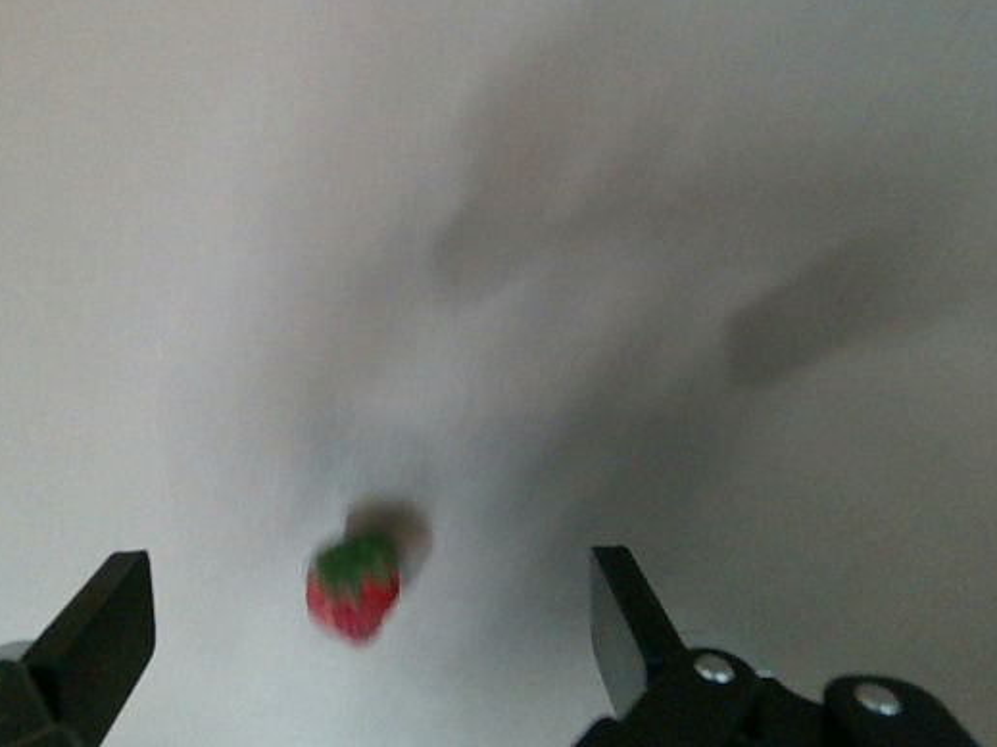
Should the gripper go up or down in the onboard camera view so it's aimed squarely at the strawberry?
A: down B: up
A
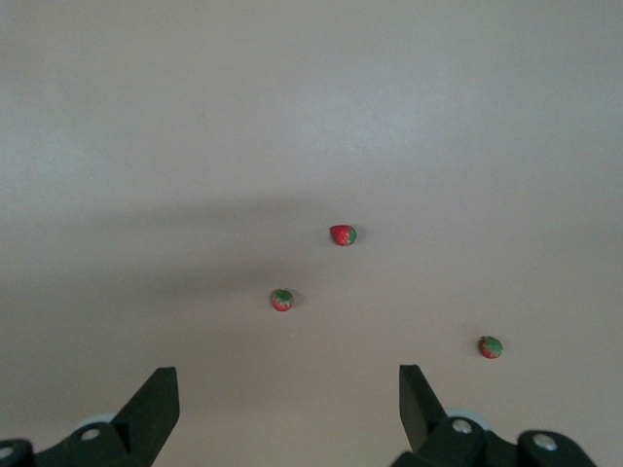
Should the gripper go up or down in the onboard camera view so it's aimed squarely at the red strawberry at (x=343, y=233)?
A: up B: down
A
